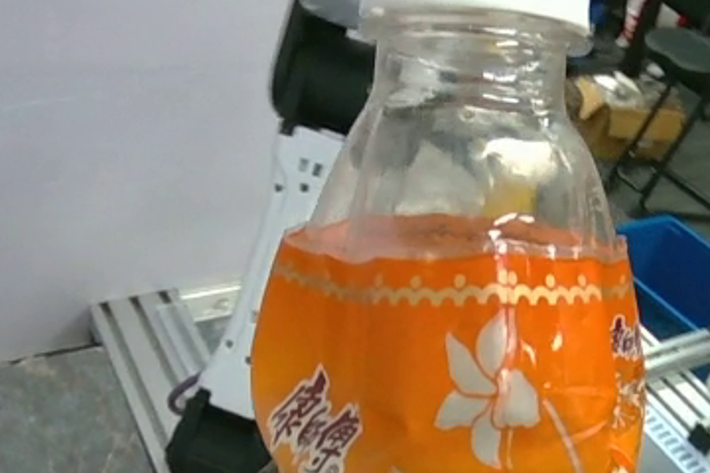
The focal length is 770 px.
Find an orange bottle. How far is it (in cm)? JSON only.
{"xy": [450, 377], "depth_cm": 8.3}
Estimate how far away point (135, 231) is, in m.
0.757
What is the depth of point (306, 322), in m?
0.092
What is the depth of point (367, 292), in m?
0.087
